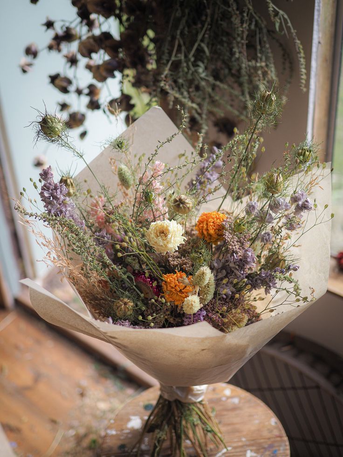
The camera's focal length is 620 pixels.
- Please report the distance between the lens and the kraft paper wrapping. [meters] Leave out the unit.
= 0.66
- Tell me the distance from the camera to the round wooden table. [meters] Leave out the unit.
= 1.00
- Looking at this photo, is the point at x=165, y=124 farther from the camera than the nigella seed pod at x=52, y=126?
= yep
